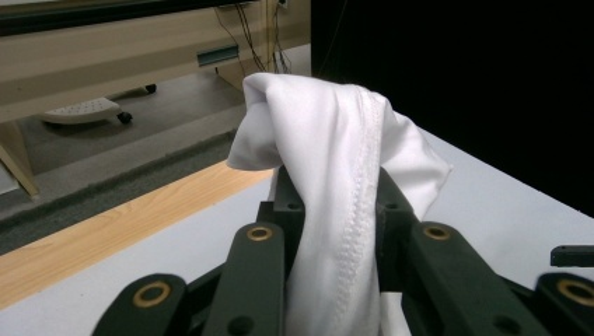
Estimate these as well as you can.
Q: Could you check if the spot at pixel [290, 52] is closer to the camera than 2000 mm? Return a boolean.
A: true
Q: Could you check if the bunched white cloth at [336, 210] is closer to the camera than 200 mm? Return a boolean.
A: true
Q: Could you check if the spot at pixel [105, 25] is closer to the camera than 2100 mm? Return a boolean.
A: true
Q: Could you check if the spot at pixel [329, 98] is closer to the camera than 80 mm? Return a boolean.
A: false
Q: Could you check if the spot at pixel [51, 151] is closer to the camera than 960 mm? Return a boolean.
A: false
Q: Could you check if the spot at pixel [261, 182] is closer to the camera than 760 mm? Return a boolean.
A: true
